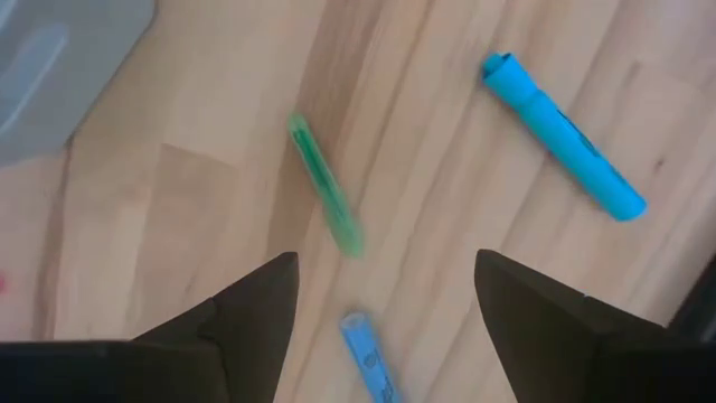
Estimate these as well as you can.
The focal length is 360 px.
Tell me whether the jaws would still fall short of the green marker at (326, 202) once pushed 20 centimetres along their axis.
No.
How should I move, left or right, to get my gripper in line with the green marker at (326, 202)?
Left.
